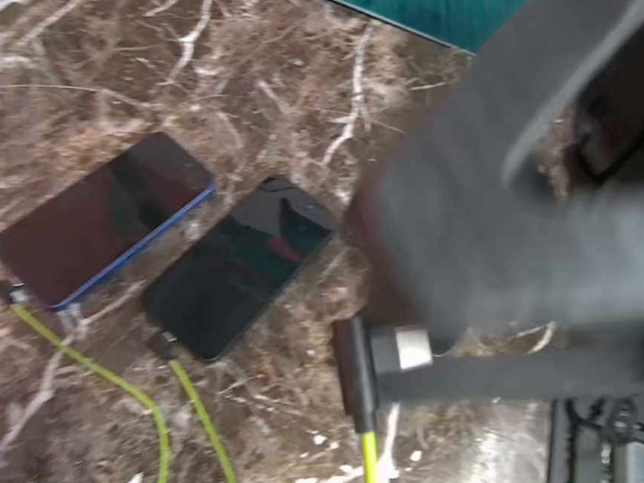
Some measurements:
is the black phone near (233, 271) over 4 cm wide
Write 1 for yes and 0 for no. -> 1
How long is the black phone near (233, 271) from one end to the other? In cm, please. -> 14.6 cm
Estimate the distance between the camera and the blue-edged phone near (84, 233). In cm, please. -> 35.8 cm
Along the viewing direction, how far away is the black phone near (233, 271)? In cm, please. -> 37.0 cm
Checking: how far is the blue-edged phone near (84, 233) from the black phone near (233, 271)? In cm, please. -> 10.6 cm
